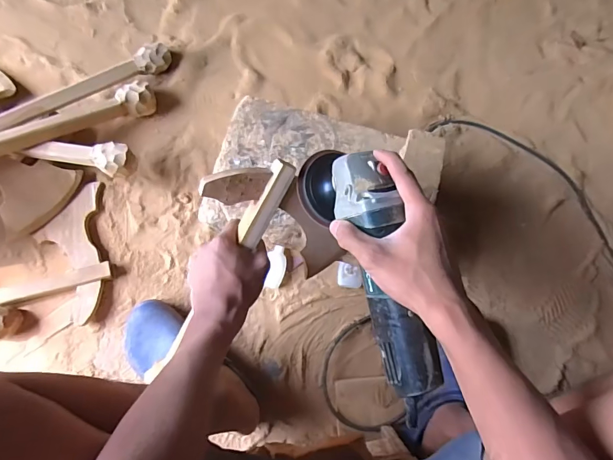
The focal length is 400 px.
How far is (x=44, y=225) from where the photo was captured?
68.3cm

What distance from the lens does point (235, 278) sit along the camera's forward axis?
45.7 centimetres

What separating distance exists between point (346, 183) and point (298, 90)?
0.445 meters

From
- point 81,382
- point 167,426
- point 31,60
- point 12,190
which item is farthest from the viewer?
point 31,60

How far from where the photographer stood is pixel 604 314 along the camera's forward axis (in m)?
0.756

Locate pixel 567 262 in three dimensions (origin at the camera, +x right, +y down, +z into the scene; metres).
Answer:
(0.502, 0.062, 0.770)

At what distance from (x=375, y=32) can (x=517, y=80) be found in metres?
0.303

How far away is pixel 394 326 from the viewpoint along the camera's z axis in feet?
1.289

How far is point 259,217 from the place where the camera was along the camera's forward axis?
1.537ft

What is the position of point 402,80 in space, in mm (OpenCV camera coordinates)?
(194, -301, 804)

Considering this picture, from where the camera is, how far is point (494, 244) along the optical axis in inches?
29.80

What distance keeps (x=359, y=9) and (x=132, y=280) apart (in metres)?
0.689

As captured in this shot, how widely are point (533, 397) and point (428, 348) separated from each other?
0.331 ft

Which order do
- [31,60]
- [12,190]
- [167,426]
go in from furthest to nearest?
[31,60] → [12,190] → [167,426]

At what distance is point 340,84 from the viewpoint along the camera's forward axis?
0.794m

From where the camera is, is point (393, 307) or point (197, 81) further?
point (197, 81)

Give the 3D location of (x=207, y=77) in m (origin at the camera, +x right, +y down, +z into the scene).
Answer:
(-0.191, -0.292, 0.769)

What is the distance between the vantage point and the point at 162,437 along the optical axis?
0.308 metres

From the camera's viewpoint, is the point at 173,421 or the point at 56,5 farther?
the point at 56,5

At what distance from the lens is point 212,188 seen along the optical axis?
431 mm

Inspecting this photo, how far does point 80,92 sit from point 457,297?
2.309 ft

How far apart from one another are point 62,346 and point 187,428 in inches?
18.08

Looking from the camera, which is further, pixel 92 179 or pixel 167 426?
pixel 92 179
